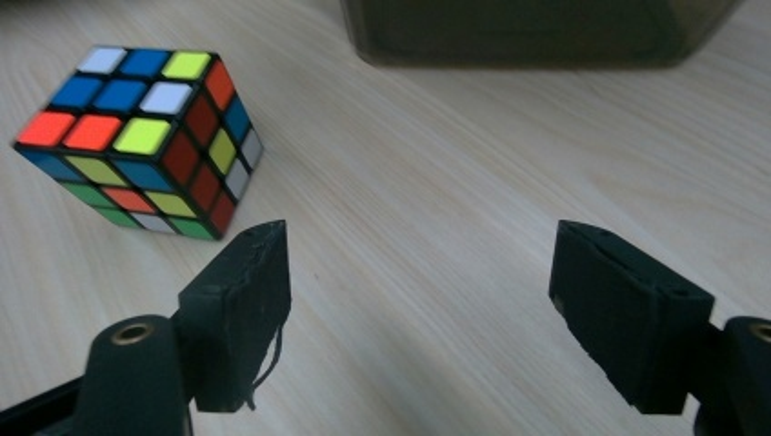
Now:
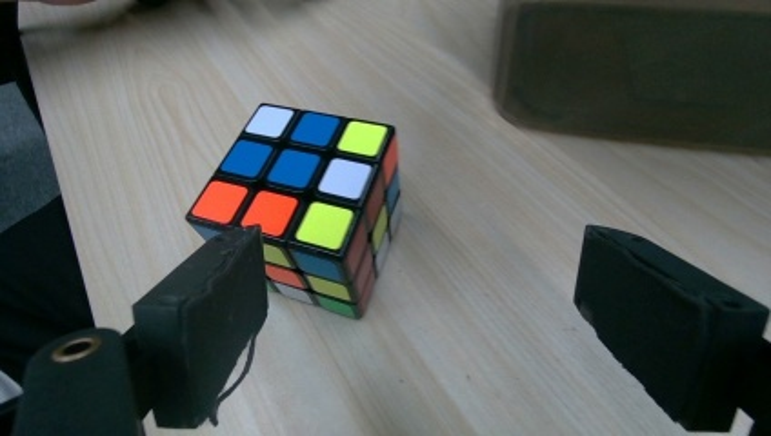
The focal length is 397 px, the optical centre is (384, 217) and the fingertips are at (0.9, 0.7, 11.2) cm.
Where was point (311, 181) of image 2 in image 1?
[132, 103]
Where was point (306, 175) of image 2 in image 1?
[129, 98]
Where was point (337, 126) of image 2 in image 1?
[162, 57]
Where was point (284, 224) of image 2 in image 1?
[105, 140]
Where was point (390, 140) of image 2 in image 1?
[212, 65]
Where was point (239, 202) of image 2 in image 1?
[64, 127]
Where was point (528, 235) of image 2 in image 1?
[377, 154]
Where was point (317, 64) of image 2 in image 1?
[189, 29]
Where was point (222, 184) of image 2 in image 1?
[51, 114]
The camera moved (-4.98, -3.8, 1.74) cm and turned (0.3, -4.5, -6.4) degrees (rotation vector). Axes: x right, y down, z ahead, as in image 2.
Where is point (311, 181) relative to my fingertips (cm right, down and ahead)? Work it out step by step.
Same point in image 1: (132, 103)
Lens distortion: small
Corrected for the turn = (132, 103) rotated by (-0.3, 4.5, 6.4) degrees = (187, 86)
Parallax in x = 187 − 311 = -124 px
Pixels from centre = 187 − 384 = -197 px
Depth = (focal length × move right − pixels from centre × move ahead) / parallax = (397 × (-4.98) − (-197) × 1.74) / (-124) = (-1977.06 − (-342.78)) / (-124) = -1634.28 / (-124) = 13.2 cm
Right of the camera = (x − centre x) × depth / focal length = (311 − 384) × 13.2 / 397 = -2.4 cm
Down from the camera = (y − centre y) × depth / focal length = (181 − 217) × 13.2 / 397 = -1.2 cm
From the fingertips = (right, down, depth) − fingertips = (-2.4, -1.2, 13.2) − (0.9, 0.7, 11.2) = (-3.3, -1.9, 2.0) cm
Between the fingers? no
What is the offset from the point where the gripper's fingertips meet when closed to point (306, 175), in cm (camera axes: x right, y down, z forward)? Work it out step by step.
Same point in image 1: (129, 98)
Lens distortion: small
Corrected for the turn = (129, 98) rotated by (-0.3, 4.5, 6.4) degrees = (185, 81)
Parallax in x = 185 − 306 = -121 px
Pixels from centre = 185 − 384 = -199 px
Depth = (focal length × move right − pixels from centre × move ahead) / parallax = (397 × (-4.98) − (-199) × 1.74) / (-121) = (-1977.06 − (-346.26)) / (-121) = -1630.8 / (-121) = 13.5 cm
Right of the camera = (x − centre x) × depth / focal length = (306 − 384) × 13.5 / 397 = -2.7 cm
Down from the camera = (y − centre y) × depth / focal length = (175 − 217) × 13.5 / 397 = -1.4 cm
From the fingertips = (right, down, depth) − fingertips = (-2.7, -1.4, 13.5) − (0.9, 0.7, 11.2) = (-3.6, -2.1, 2.3) cm
Between the fingers? no
